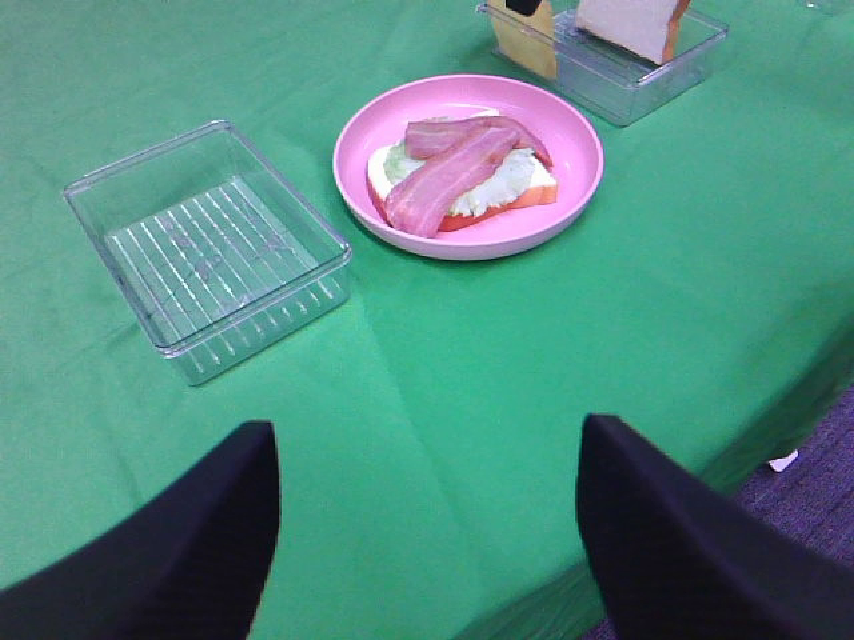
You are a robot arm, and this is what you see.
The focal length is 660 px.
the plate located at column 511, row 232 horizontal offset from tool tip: 7.1cm right
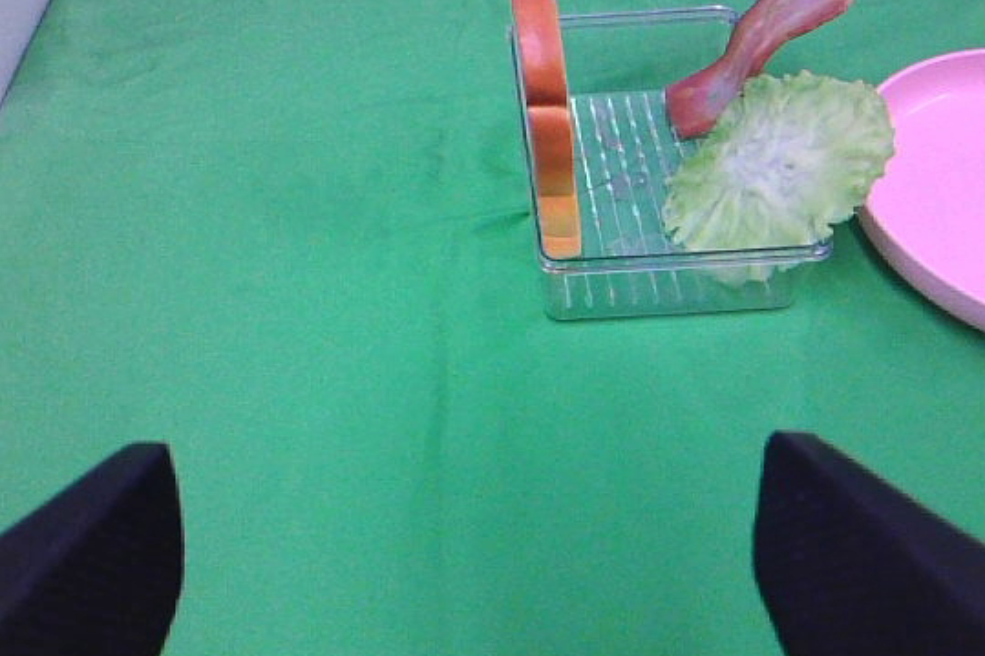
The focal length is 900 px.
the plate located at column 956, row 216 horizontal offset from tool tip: 25.8cm right
